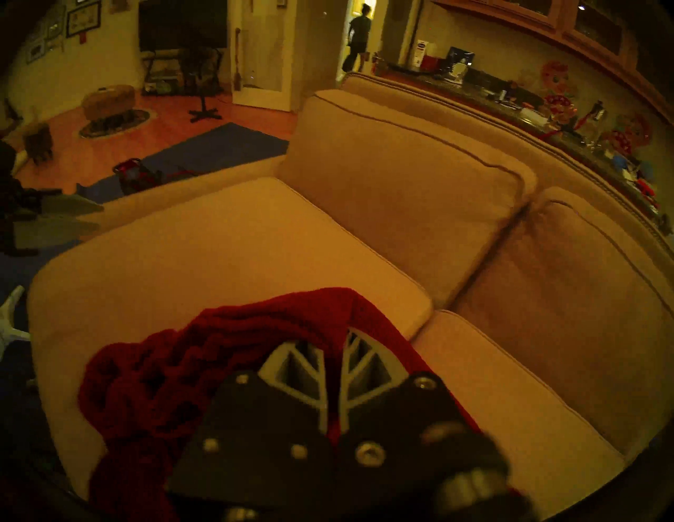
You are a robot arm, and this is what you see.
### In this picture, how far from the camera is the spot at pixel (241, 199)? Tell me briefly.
Estimated at 62.4 cm.

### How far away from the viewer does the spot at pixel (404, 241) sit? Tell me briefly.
Roughly 54.5 cm.

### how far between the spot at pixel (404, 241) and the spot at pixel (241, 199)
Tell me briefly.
Close to 40.4 cm.

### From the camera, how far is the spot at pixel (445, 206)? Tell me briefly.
Somewhere near 49.8 cm.

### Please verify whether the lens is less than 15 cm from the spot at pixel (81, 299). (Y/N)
N.

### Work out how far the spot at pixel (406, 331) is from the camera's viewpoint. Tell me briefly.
About 44.3 cm.

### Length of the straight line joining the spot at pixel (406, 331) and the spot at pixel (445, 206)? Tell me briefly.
Looks like 25.7 cm.

